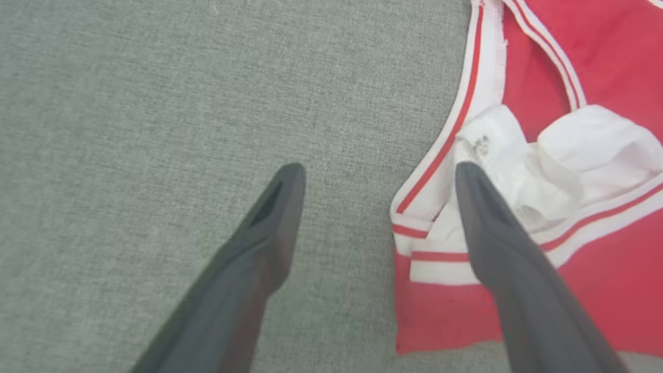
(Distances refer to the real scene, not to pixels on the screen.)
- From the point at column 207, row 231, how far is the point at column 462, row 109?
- approx 133 mm
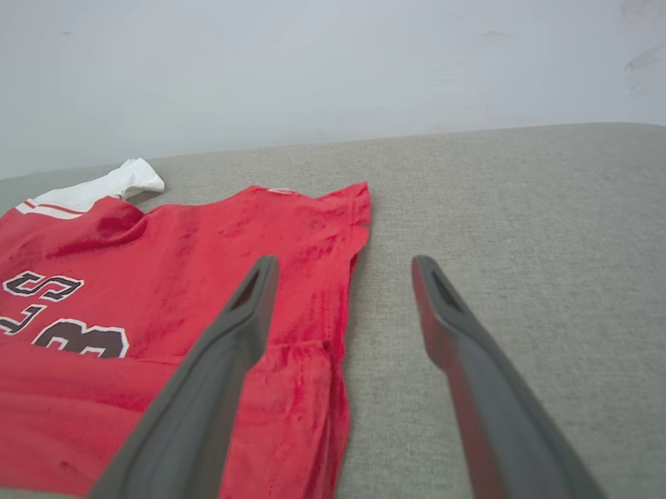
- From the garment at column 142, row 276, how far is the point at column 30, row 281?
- approx 105 mm
